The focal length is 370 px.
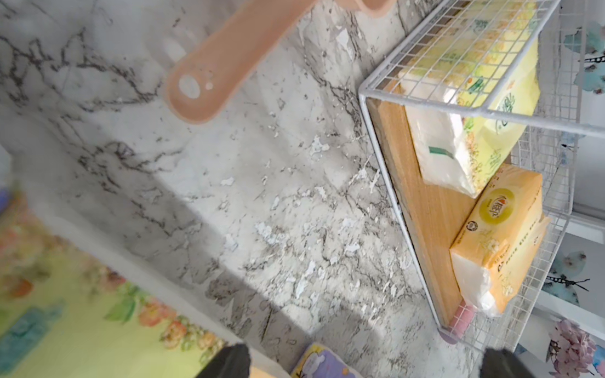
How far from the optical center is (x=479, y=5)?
236 mm

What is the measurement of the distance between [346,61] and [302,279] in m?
0.129

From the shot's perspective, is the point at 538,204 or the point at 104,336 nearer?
the point at 104,336

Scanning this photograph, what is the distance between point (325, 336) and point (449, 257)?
15.2 cm

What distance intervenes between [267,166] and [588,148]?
694mm

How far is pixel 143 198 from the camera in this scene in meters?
0.164

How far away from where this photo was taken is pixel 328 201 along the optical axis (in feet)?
0.777

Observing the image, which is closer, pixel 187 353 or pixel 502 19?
pixel 187 353

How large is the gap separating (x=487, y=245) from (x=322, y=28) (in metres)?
0.246

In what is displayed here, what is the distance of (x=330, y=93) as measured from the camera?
212 mm

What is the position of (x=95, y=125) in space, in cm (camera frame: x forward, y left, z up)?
(14.5, 7.2, 2.2)

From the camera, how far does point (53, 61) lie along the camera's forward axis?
5.21 inches

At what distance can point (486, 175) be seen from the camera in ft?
0.793

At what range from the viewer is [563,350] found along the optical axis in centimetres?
56.6

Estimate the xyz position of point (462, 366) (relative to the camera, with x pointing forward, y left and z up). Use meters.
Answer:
(0.512, -0.229, -0.235)

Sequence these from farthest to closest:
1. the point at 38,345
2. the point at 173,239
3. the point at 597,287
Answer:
the point at 597,287
the point at 173,239
the point at 38,345

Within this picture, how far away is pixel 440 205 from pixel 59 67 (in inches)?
10.76

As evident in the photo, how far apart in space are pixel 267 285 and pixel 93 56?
0.136m

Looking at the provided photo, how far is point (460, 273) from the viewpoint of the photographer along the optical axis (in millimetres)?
352

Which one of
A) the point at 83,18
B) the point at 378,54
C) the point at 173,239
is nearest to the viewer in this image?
the point at 83,18

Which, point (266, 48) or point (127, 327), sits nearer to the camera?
point (127, 327)

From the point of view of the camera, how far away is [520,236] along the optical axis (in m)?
0.336

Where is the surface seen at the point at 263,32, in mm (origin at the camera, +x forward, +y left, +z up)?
(151, 15, 60)
